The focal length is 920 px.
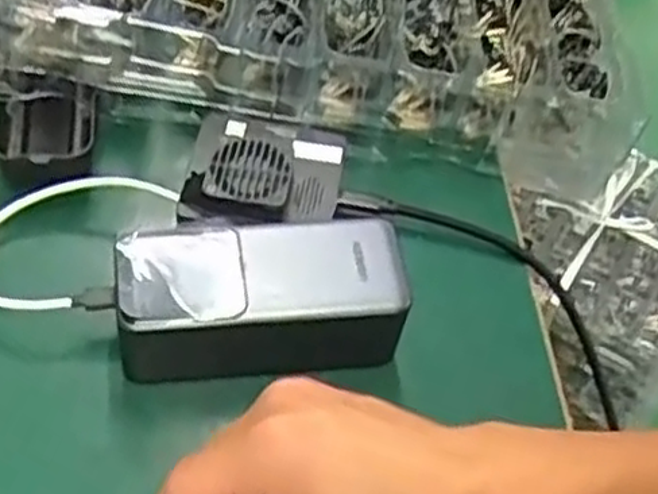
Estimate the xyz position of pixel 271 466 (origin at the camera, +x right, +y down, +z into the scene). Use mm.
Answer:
(-20, 75, 312)

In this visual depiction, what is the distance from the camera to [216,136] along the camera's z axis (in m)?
0.479

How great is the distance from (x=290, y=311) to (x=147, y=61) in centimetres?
16.1

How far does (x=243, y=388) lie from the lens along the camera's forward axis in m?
0.426

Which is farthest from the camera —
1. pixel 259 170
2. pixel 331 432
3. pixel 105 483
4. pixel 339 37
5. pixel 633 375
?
pixel 633 375

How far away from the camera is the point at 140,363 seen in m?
0.411

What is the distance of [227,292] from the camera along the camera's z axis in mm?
396

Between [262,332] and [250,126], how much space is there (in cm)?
12.7

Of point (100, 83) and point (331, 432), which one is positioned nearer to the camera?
point (331, 432)

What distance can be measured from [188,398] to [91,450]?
0.167 feet

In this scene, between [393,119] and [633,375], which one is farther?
[633,375]

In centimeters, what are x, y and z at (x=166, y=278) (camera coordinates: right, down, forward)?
(-7.0, 1.4, 38.9)

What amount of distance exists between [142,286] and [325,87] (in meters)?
0.169

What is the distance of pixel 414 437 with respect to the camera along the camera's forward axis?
0.336m

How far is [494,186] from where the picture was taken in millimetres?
524

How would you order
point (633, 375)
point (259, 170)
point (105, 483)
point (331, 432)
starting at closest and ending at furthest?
point (331, 432) → point (105, 483) → point (259, 170) → point (633, 375)

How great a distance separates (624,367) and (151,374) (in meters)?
0.742

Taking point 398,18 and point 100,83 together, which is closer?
point 100,83

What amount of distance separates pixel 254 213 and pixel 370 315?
0.254ft

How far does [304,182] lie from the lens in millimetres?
469

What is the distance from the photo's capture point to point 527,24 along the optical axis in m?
0.539

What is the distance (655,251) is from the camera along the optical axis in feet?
3.514

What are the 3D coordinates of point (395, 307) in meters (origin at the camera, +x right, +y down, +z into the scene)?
(0.029, 0.027, 0.407)
